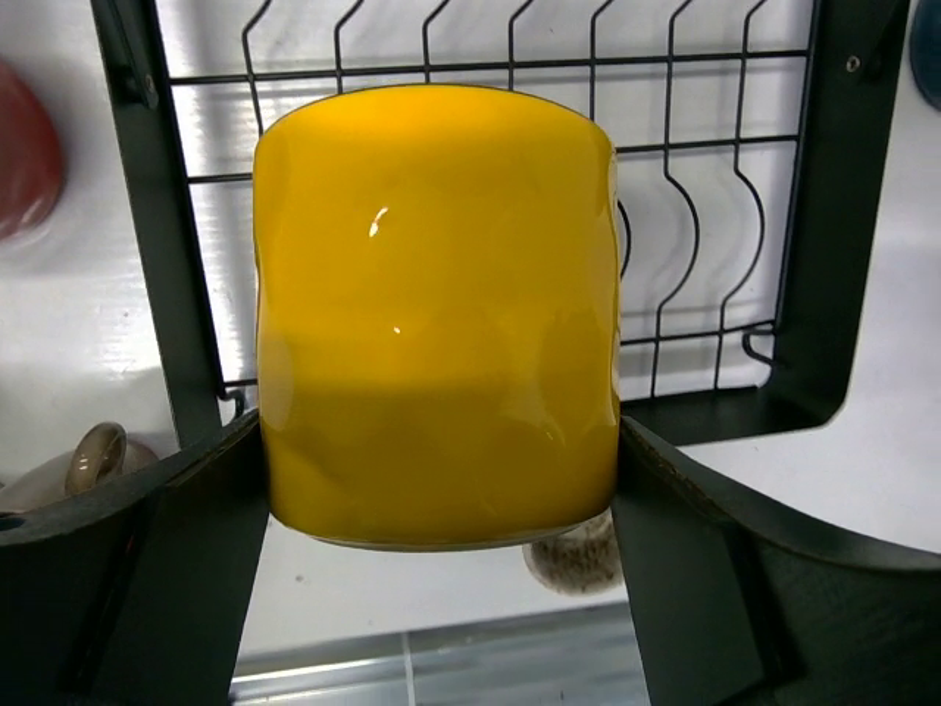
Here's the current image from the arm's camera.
Query: Is the width of the yellow cup above 10 cm?
Options: Yes | No
Result: No
Query: how far away is the yellow cup from the camera in this shot
Options: 15.8 cm | 38.8 cm | 10.1 cm | 24.8 cm
Result: 10.1 cm
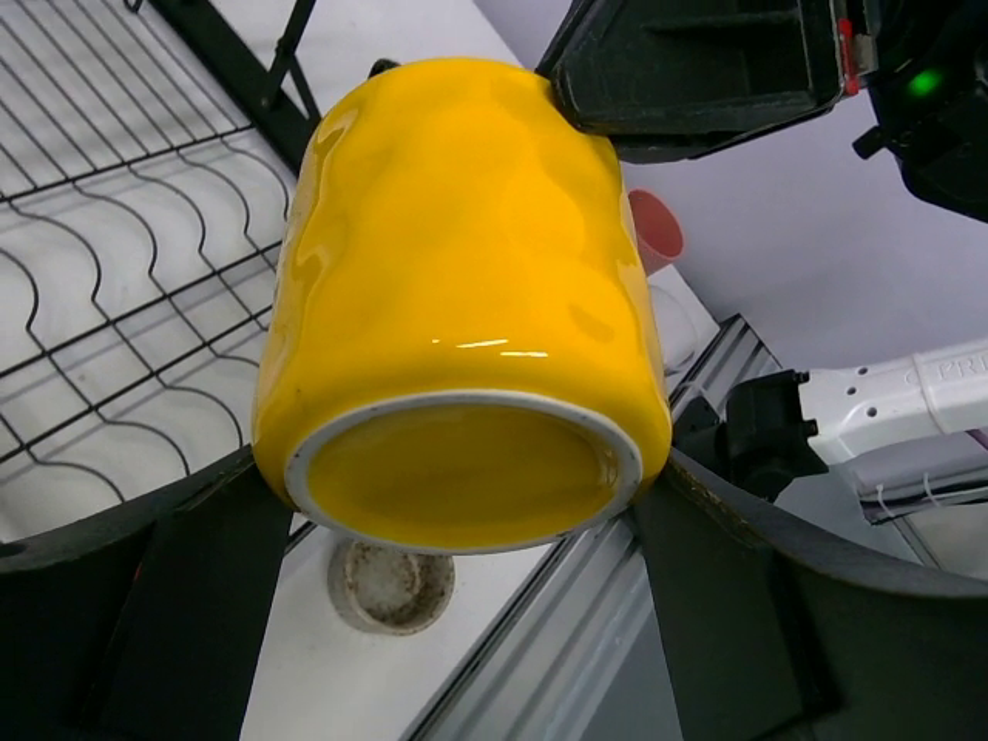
Query: how far away is the yellow cup from the camera in this shot
Options: 9.4 cm | 6.5 cm
Result: 9.4 cm
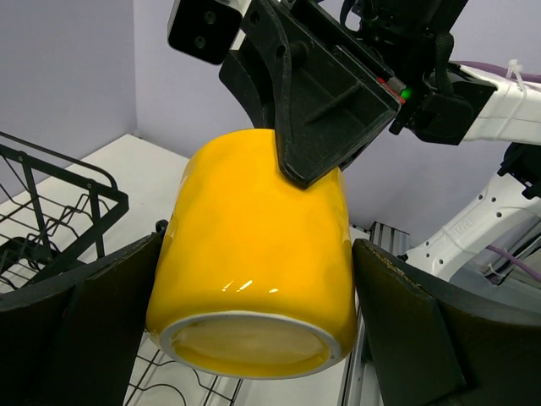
Query: how far away is the yellow cup from the camera in this shot
Options: 15.9 cm | 9.9 cm | 25.5 cm
Result: 9.9 cm
